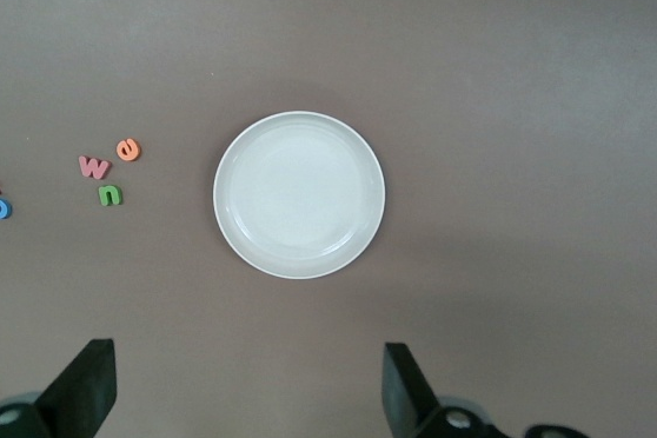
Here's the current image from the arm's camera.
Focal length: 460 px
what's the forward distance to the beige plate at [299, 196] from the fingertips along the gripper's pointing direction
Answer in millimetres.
Around 384 millimetres forward.
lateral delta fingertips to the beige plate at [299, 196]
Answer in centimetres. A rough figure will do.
Approximately 3 centimetres to the right.
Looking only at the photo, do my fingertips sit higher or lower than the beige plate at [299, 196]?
The fingertips are lower in the photo.
